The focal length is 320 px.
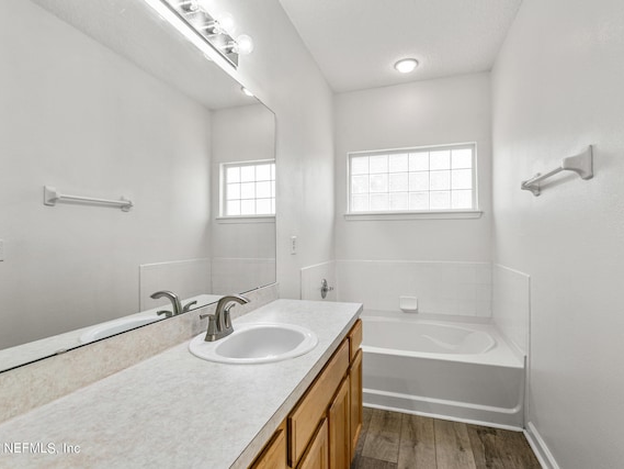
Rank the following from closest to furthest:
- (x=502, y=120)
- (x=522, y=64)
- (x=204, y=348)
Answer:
(x=204, y=348), (x=522, y=64), (x=502, y=120)

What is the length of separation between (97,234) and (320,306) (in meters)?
1.12

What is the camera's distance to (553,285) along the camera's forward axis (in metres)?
1.62

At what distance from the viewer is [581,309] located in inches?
53.0

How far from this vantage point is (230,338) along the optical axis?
1241 millimetres

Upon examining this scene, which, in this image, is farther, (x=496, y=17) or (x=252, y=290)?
(x=496, y=17)

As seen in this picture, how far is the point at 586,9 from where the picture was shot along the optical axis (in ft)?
4.27

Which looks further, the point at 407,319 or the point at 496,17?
the point at 407,319

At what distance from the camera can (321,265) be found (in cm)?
285

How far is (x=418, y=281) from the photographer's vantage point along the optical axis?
308 centimetres

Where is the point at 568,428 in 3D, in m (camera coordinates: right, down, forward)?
(1.16, 0.88, 1.47)

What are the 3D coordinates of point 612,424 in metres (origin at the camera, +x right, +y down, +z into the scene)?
(1.04, 0.66, 1.13)

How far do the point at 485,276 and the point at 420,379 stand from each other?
1.23 m

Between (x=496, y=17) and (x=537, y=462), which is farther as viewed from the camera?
(x=496, y=17)

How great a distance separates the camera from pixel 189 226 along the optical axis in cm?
131

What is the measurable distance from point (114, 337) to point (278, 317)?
0.74 meters

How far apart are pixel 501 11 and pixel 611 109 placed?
146 centimetres

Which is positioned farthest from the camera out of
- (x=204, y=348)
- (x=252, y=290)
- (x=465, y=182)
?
(x=465, y=182)

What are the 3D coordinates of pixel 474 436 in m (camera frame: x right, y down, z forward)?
(1.00, 1.24, 1.99)

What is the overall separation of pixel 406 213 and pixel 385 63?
1344mm

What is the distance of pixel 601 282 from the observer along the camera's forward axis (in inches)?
47.2

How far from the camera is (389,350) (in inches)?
92.2

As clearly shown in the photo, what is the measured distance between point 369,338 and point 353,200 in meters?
1.38
